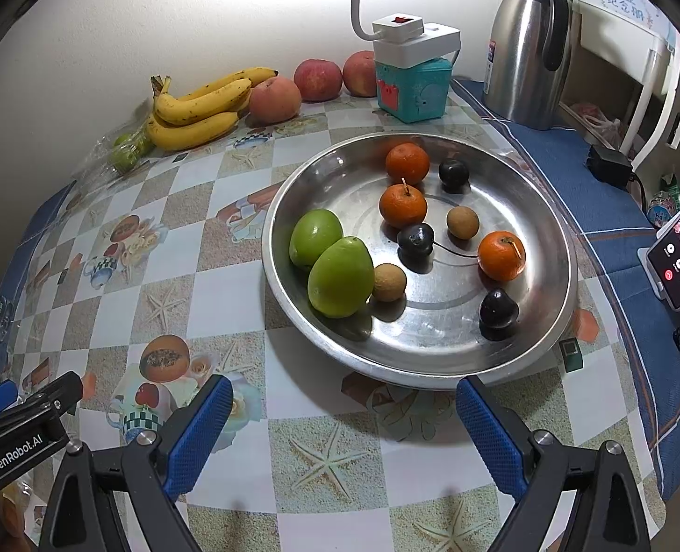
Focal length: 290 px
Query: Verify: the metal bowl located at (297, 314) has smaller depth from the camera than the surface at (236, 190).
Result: yes
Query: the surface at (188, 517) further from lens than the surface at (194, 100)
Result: no
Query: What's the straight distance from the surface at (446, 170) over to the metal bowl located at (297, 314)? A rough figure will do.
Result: ~0.19 meters
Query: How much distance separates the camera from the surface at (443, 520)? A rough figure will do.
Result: ~0.11 meters
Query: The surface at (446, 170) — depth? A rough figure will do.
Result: ~0.24 meters
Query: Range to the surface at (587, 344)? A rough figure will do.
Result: ~0.15 meters
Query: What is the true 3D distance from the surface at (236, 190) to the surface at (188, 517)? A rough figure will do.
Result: ~0.29 meters
